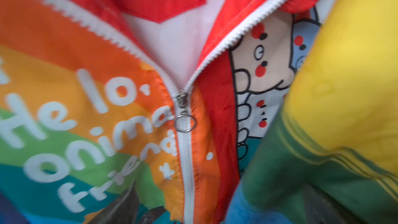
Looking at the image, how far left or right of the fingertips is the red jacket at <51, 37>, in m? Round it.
left 0.09
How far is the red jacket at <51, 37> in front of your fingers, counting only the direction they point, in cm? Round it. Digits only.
3
